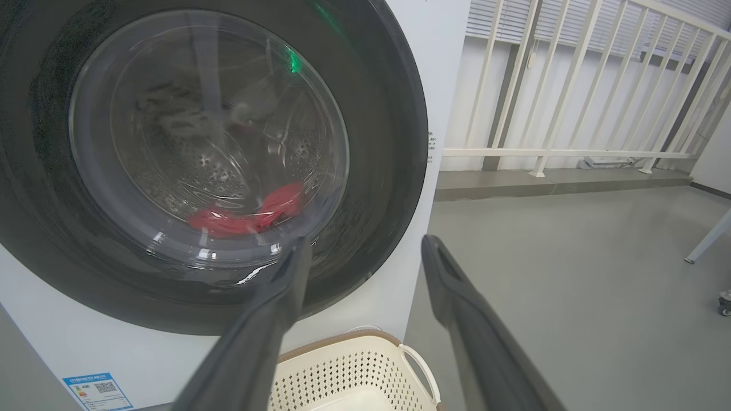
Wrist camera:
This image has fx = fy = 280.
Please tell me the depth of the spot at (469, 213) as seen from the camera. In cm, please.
125.6 centimetres
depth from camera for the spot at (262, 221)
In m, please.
0.452 metres
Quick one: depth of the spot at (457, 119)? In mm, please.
1398 millimetres
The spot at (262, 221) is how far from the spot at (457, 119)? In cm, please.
122.2 centimetres
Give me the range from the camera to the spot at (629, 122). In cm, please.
169.9 centimetres
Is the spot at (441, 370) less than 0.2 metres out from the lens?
no
